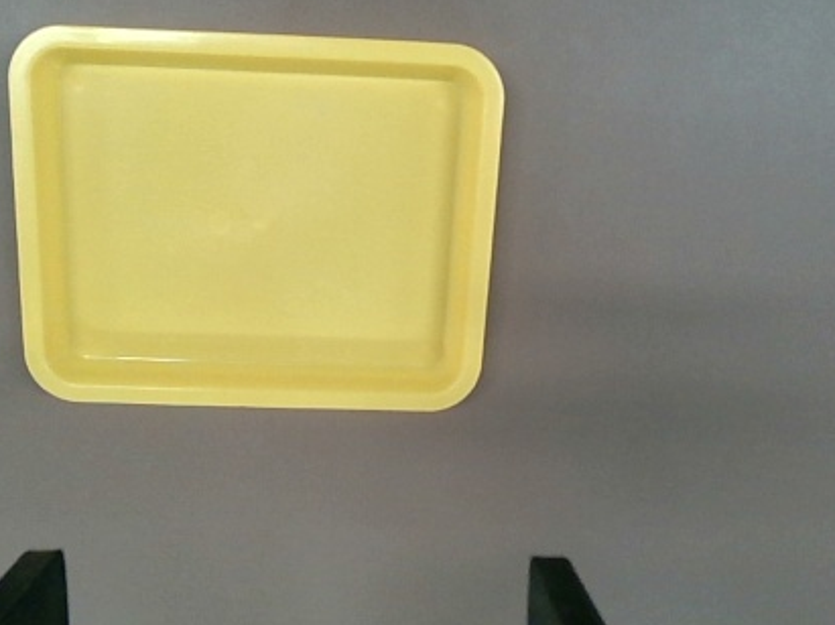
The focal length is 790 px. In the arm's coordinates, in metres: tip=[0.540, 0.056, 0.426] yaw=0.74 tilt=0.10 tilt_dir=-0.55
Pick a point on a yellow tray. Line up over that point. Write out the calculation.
Yellow tray: pixel (252, 212)
Where the gripper would land: (321, 246)
Gap right in the image ≈ -0.049 m
Gap up in the image ≈ 0.027 m
Image right, in the arm's axes = (cos(yaw), sin(yaw)) = (cos(0.74), sin(0.74)) = (0.738, 0.674)
Image up, in the arm's axes = (-sin(yaw), cos(yaw)) = (-0.674, 0.738)
Move = gap right × image right + gap up × image up = -0.049 × (0.738, 0.674) + 0.027 × (-0.674, 0.738) = (-0.054, -0.013) m
Target = tip + move = (0.540, 0.056) + (-0.054, -0.013) = (0.486, 0.043) m
Distance to move = √((-0.054)² + (-0.013)²) = 0.056 m
Lined up before moving (within 0.02 m)? 0.056 ≥ 0.02, so no
